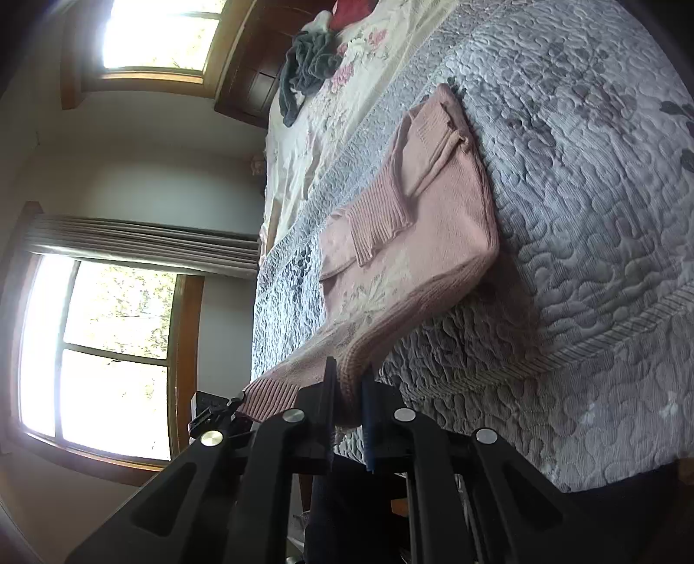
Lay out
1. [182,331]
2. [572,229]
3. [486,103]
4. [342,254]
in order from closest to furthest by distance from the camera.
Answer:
[572,229]
[486,103]
[342,254]
[182,331]

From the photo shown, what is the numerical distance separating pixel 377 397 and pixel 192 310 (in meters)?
1.808

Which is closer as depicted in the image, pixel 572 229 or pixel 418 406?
pixel 572 229

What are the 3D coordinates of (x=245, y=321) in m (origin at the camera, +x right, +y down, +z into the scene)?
(-0.682, 0.175, 1.698)

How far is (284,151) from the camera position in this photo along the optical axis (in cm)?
125.0

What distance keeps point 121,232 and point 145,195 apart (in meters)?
0.400

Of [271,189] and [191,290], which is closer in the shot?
[271,189]

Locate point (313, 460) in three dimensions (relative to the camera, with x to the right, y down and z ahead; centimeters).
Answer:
(-0.9, 4.5, 6.2)

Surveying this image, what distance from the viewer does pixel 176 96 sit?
1358 mm

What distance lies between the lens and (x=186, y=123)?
5.310 feet

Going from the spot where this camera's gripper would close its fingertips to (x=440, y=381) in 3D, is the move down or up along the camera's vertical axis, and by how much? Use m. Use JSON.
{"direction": "down", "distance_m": 0.073}

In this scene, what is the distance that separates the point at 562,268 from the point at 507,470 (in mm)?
215

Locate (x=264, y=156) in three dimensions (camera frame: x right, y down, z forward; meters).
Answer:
(-0.673, -1.133, 1.894)

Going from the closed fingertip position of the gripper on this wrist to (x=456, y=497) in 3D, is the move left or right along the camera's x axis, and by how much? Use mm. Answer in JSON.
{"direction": "right", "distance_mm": 23}

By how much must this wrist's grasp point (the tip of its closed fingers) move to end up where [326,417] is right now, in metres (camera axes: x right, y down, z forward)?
(-0.008, 0.002, -0.051)

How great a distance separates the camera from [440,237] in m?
0.328

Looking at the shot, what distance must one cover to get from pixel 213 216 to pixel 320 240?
1.468 m

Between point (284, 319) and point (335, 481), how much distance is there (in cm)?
56.5

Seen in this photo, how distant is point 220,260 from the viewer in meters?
1.613

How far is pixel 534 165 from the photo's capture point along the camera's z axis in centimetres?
20.4

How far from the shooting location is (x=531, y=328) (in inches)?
8.34

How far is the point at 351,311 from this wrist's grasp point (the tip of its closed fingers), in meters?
0.391

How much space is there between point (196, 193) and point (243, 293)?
0.919 metres

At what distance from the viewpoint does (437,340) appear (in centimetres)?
32.9

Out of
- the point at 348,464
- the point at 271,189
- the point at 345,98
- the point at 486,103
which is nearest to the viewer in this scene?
the point at 486,103

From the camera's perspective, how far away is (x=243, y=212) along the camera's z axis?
6.297 ft

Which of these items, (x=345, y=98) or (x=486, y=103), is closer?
(x=486, y=103)
